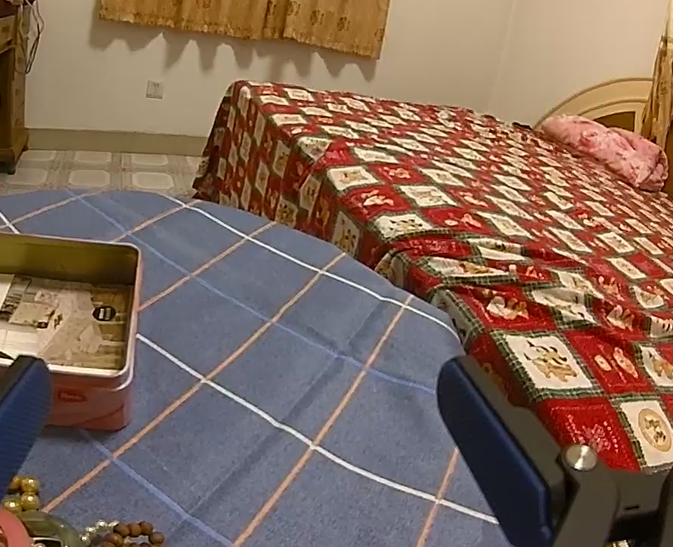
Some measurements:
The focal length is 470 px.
The surface at x=78, y=100 appears at a camera distance of 195.2 cm.
Measured from the camera, the red patterned cover at x=518, y=241 is 66.4 cm away.
Given the blue checked cloth at x=269, y=392 and the surface at x=468, y=411, the farther one from the lens is the blue checked cloth at x=269, y=392.
Of the surface at x=468, y=487 and the surface at x=211, y=249, the one with the larger depth is the surface at x=211, y=249.
The distance between the lens and the surface at x=428, y=199 is 75.0 cm.
The camera's distance to the surface at x=437, y=41 comes out to 256.0 cm.
The depth of the surface at x=154, y=180 is 200.0 cm.
